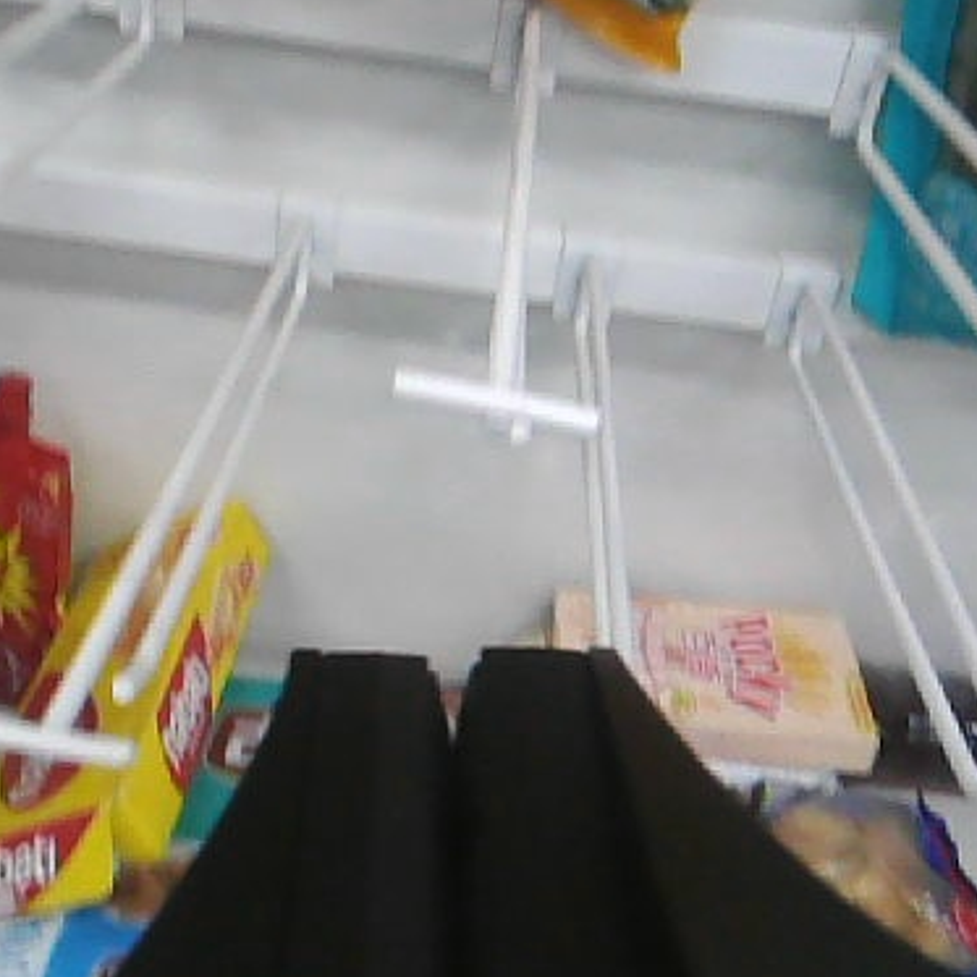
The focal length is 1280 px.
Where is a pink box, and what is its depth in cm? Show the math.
Position in the image: (737, 679)
Edge pixels: (747, 764), (762, 607)
Span in pixels = sqrt((762 - 747)**2 + (764 - 607)**2) = 158 px
Physical span ~ 8.2 cm
Distance = focal length * physical span / span in pixels = 1280 * 8.2 / 158 = 66.4 cm
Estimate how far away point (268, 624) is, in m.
0.699
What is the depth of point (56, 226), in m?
0.556
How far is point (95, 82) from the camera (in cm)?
53.9
